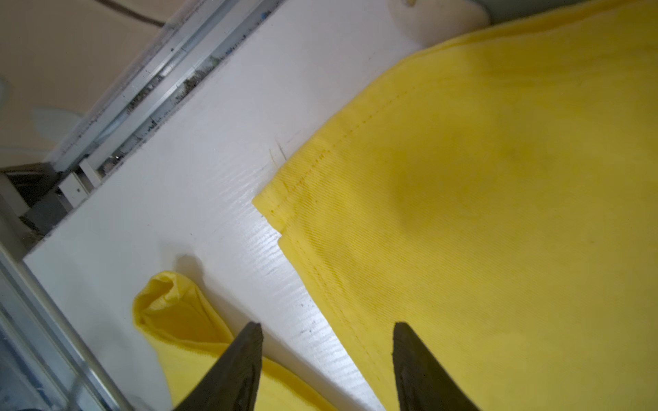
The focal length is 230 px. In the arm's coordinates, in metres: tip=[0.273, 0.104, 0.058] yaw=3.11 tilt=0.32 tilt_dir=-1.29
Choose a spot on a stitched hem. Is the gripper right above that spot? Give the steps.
Stitched hem: at (306, 164)
Where the gripper would land: (335, 278)
Error right in the image ≈ -0.016 m
Error up in the image ≈ 0.065 m
Image right, in the arm's axes = (cos(yaw), sin(yaw)) = (cos(3.11), sin(3.11)) = (-1.000, 0.032)
Image up, in the arm's axes = (-sin(yaw), cos(yaw)) = (-0.032, -1.000)
Move = error right × image right + error up × image up = -0.016 × (-1.000, 0.032) + 0.065 × (-0.032, -1.000) = (0.014, -0.066) m
Target = tip + move = (0.273, 0.104) + (0.014, -0.066) = (0.287, 0.038) m
Length of the move = √(0.014² + (-0.066)²) = 0.067 m
Lined up (within 0.02 m)? 0.067 ≥ 0.02, so no
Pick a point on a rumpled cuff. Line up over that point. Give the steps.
Rumpled cuff: at (171, 306)
Where the gripper would land: (335, 278)
Error right in the image ≈ -0.105 m
Error up in the image ≈ -0.019 m
Image right, in the arm's axes = (cos(yaw), sin(yaw)) = (cos(3.11), sin(3.11)) = (-1.000, 0.032)
Image up, in the arm's axes = (-sin(yaw), cos(yaw)) = (-0.032, -1.000)
Move = error right × image right + error up × image up = -0.105 × (-1.000, 0.032) + (-0.019) × (-0.032, -1.000) = (0.106, 0.016) m
Target = tip + move = (0.273, 0.104) + (0.106, 0.016) = (0.379, 0.120) m
Length of the move = √(0.106² + 0.016²) = 0.107 m
Lined up to begin with (within 0.02 m)? 0.107 ≥ 0.02, so no
